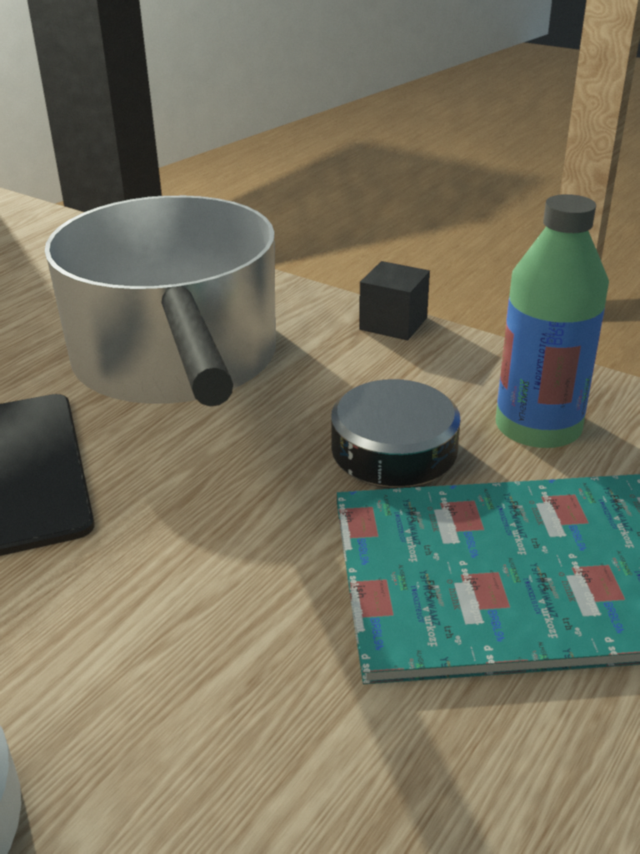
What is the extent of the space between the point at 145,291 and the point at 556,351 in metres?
0.28

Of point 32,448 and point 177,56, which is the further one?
point 177,56

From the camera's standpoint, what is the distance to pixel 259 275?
67.5 centimetres

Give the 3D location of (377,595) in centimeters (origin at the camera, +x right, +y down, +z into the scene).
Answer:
(3.2, 9.2, 51.0)

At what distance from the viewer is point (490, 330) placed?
2.43m

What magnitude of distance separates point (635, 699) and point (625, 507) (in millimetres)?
139

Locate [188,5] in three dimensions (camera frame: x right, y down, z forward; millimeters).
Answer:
(-467, -1497, 3312)

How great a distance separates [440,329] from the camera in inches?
30.42

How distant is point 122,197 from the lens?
2.47 meters

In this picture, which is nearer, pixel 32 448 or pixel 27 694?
pixel 27 694

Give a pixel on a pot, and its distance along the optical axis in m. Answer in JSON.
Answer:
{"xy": [133, 319], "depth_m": 0.645}

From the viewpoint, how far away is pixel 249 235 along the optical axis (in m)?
0.75

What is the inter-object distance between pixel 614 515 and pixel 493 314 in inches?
78.54

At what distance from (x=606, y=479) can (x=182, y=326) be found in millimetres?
282

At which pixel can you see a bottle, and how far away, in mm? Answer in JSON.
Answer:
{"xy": [552, 329], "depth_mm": 583}

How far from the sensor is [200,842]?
40.3 cm

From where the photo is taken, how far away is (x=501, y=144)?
364.8 cm

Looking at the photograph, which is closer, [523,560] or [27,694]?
[27,694]

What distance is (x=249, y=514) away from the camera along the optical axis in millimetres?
582
